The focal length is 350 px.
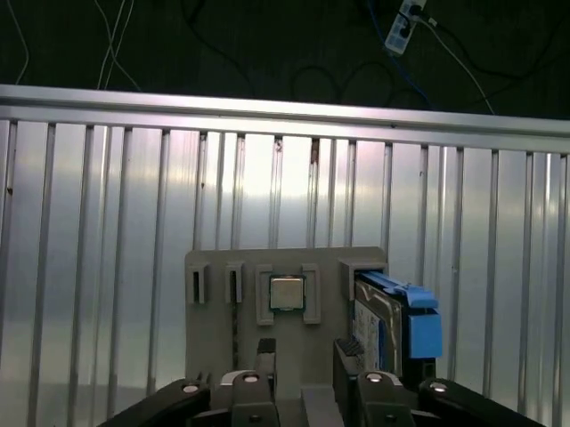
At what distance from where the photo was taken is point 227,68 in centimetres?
121.8

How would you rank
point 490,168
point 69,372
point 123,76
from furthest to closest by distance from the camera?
point 123,76, point 490,168, point 69,372

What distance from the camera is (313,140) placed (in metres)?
0.383

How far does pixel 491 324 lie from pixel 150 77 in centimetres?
123.6

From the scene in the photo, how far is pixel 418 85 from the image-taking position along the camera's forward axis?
48.82 inches

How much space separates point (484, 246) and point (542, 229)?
6.9 centimetres

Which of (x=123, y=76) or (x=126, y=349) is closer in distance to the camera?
(x=126, y=349)

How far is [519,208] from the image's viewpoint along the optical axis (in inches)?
15.18

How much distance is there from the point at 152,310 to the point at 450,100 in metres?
1.250

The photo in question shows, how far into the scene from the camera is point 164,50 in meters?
1.214

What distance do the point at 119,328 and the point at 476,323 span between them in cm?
38.0

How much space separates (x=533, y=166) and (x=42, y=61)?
4.829ft

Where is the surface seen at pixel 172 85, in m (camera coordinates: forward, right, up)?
(1.214, -0.385, 0.460)

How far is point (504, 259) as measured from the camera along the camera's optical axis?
38.3 cm

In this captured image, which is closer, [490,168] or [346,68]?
[490,168]

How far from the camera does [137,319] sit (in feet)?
1.199

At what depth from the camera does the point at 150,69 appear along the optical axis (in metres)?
1.213

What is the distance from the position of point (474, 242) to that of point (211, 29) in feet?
3.846

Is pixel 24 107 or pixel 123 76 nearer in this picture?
pixel 24 107

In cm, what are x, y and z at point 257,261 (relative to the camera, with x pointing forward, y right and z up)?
(36.3, -2.6, -4.3)

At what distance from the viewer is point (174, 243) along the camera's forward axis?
370 millimetres

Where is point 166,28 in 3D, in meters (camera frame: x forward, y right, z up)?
(1.215, -0.408, 0.661)

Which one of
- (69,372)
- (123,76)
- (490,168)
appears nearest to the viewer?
(69,372)
